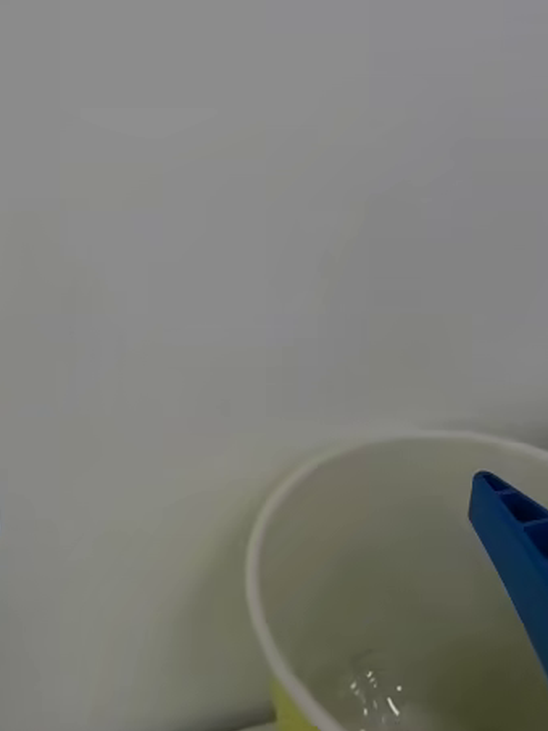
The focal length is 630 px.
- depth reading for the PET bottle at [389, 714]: 44.0 centimeters
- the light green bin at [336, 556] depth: 39.3 centimeters
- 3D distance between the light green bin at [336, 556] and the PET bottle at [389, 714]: 13.1 centimeters
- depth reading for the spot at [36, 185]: 26.2 centimeters
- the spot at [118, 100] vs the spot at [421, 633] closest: the spot at [118, 100]
